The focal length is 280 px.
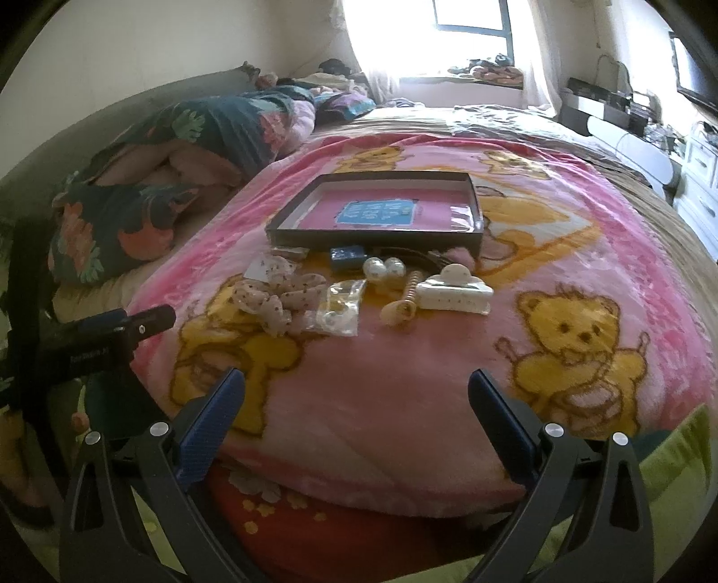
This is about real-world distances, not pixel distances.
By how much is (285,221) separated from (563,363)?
435 millimetres

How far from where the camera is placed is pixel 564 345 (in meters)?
0.211

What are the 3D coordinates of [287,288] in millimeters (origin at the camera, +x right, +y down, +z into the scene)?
(-77, -8, 304)

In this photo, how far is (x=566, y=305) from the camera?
0.243 m

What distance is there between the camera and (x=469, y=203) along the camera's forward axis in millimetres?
424

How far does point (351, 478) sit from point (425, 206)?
1.342 ft

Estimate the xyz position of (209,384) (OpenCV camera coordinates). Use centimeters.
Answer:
(-16.7, 10.2, 26.9)

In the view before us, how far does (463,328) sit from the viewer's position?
25.1 cm

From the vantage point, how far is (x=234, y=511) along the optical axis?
0.790 feet

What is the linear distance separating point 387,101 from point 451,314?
110.42 inches

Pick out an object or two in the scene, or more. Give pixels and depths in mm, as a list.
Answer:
- shallow dark cardboard tray (377, 236): 336 mm

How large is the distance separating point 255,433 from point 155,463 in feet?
0.715

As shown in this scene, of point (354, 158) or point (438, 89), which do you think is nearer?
point (354, 158)

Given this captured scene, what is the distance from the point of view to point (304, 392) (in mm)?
243

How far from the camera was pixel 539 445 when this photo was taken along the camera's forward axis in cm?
6.1

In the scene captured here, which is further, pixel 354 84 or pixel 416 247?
pixel 354 84

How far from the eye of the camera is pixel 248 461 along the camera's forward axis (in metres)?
0.246

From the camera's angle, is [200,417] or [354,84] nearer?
[200,417]
